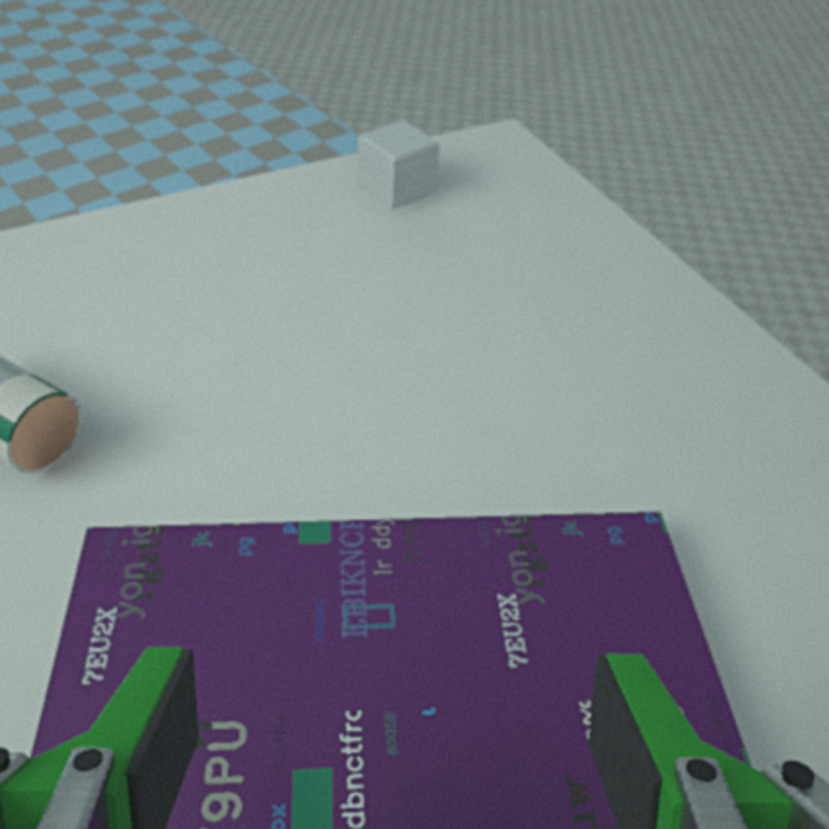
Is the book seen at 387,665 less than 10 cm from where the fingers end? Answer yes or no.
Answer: yes
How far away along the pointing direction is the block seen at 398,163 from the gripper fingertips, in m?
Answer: 0.271 m
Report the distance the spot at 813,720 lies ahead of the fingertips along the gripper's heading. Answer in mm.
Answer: 65 mm
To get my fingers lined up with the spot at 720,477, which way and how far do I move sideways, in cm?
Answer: right 12.7 cm
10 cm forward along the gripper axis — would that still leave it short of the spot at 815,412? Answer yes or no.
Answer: yes
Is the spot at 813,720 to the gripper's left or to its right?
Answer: right
